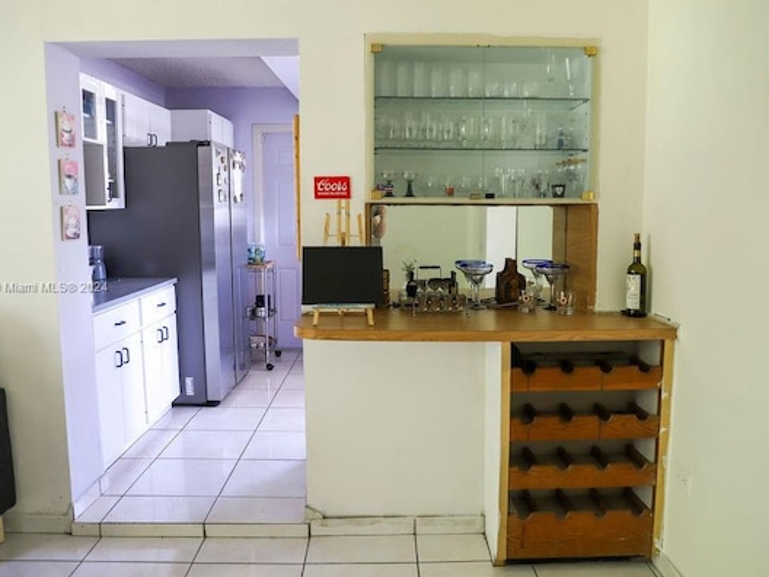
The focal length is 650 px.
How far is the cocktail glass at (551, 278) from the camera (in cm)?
289.1
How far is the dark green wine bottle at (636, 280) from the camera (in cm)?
262.5
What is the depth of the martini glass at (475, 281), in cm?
291.2
